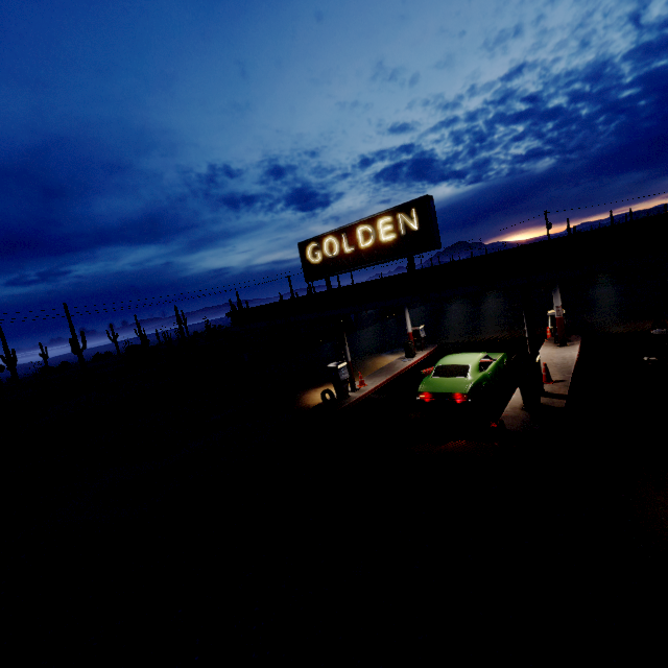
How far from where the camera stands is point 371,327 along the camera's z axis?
115ft

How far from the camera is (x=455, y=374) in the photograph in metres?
11.3

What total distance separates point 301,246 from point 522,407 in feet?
30.7

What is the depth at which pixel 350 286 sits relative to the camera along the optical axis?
9367 millimetres

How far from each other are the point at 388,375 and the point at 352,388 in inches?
96.7

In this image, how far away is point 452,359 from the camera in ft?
39.7

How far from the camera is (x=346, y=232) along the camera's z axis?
11578 mm

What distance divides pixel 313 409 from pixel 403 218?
26.6ft

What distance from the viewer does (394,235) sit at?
10.5 metres

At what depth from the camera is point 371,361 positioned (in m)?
21.0

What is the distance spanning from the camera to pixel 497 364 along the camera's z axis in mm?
12375

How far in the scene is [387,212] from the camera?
412 inches

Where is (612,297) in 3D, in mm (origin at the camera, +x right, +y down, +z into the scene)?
(21029, -2722, 25250)

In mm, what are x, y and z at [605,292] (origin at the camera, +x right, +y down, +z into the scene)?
(22667, -3437, 27844)

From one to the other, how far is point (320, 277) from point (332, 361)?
35.1 feet

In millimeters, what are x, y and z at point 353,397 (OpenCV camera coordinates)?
(828, 2707, 14320)

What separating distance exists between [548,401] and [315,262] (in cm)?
897
